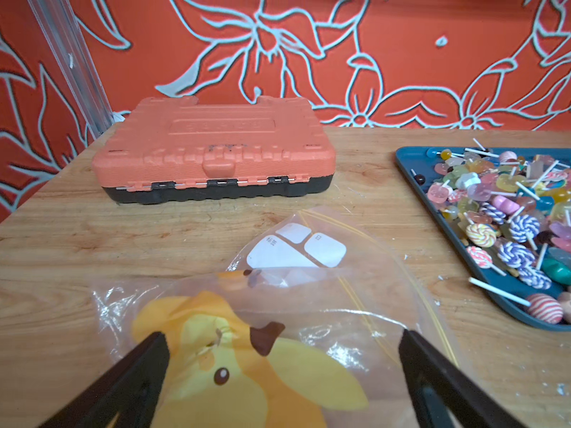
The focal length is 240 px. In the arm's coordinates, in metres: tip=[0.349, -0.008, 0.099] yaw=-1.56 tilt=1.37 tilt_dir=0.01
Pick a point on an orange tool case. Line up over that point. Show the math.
Orange tool case: at (186, 150)
Where the gripper would land: (279, 411)
Offset right in the picture ~ -0.103 m
Offset up in the picture ~ 0.196 m
Picture right, in the arm's axes = (cos(yaw), sin(yaw)) = (cos(-1.56), sin(-1.56)) = (0.011, -1.000)
Picture up, in the arm's axes = (-sin(yaw), cos(yaw)) = (1.000, 0.011)
Move = offset right * picture right + offset up * picture up = -0.103 * (0.011, -1.000) + 0.196 * (1.000, 0.011) = (0.195, 0.105) m
Target = tip + move = (0.349, -0.008) + (0.195, 0.105) = (0.544, 0.097) m
Distance to move = sqrt(0.195**2 + 0.105**2) = 0.221 m
Already lined up (within 0.02 m)? 0.221 >= 0.02, so no
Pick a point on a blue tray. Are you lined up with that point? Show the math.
Blue tray: at (419, 159)
Where the gripper would land: (279, 411)
Offset right in the picture ~ 0.217 m
Offset up in the picture ~ 0.296 m
Picture right, in the arm's axes = (cos(yaw), sin(yaw)) = (cos(-1.56), sin(-1.56)) = (0.011, -1.000)
Picture up, in the arm's axes = (-sin(yaw), cos(yaw)) = (1.000, 0.011)
Move = offset right * picture right + offset up * picture up = 0.217 * (0.011, -1.000) + 0.296 * (1.000, 0.011) = (0.298, -0.214) m
Target = tip + move = (0.349, -0.008) + (0.298, -0.214) = (0.647, -0.222) m
Distance to move = sqrt(0.298**2 + (-0.214)**2) = 0.367 m
Lined up (within 0.02 m)? 0.367 >= 0.02, so no
